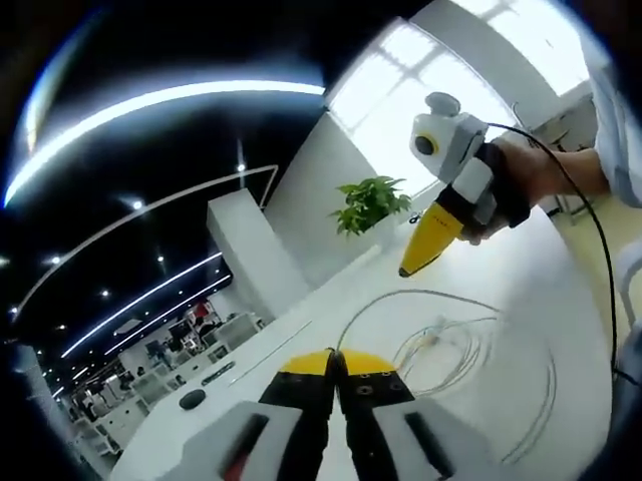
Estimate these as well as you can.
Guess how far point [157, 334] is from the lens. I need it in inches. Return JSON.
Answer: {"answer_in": 171.5}
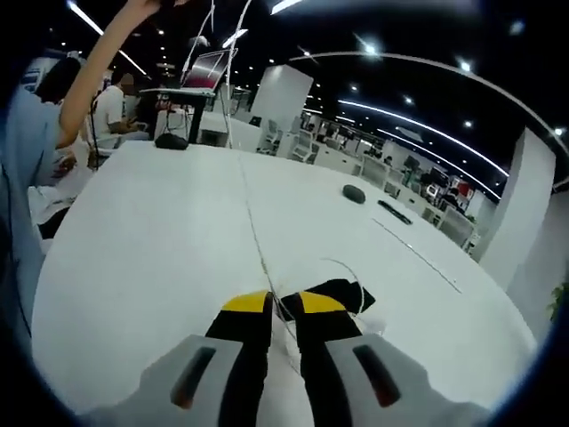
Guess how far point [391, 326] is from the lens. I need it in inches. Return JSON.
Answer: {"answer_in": 5.7}
